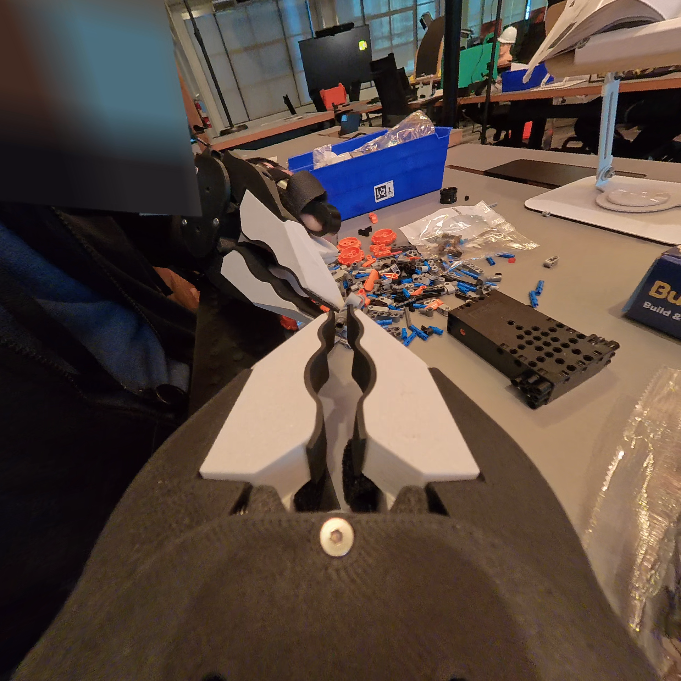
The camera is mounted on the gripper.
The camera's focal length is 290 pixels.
1. How far is pixel (429, 167) from me, looking through this camera? I need it in cm. Tell me briefly.
Estimated at 55.5 centimeters.
2. the depth at pixel (502, 370)? I need it in cm. Tell me briefly.
I'd say 23.2 centimeters.
3. Pixel (405, 375) — depth? I need it in cm. Tell me briefly.
That's 9.1 centimeters.
